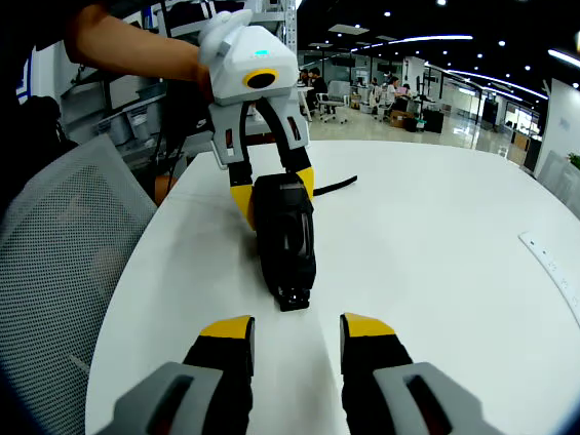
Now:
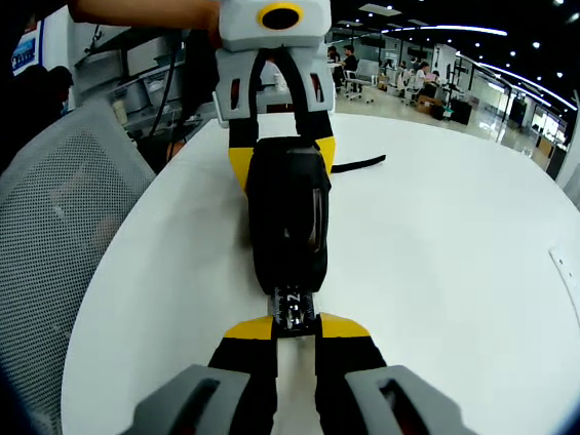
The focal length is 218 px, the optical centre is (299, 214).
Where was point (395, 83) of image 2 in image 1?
[367, 101]
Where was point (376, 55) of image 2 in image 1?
[347, 75]
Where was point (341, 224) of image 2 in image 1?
[326, 236]
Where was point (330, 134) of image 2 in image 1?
[308, 165]
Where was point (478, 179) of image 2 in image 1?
[448, 183]
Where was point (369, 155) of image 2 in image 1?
[345, 176]
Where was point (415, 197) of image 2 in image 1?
[388, 207]
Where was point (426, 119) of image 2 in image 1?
[400, 133]
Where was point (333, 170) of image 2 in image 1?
[314, 194]
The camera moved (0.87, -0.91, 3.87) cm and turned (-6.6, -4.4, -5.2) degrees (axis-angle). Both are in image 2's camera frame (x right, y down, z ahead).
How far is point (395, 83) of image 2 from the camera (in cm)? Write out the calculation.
Same point in image 1: (367, 101)
Lens distortion: too large to triangulate
Estimated depth: about 409.4 cm
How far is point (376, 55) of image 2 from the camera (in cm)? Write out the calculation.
Same point in image 1: (347, 75)
Lens distortion: too large to triangulate
Estimated depth: about 426.6 cm
